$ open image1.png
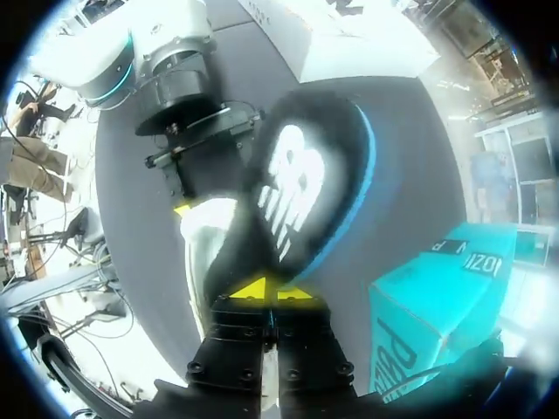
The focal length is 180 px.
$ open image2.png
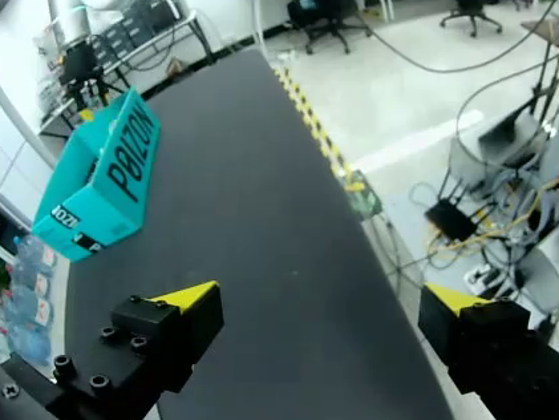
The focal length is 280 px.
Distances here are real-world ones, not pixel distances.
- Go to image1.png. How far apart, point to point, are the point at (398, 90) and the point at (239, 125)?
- 12.2 inches
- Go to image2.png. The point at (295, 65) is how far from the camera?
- 90.1 inches
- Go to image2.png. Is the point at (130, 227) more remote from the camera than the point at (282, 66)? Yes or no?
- No
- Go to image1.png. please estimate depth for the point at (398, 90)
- 8.9 inches
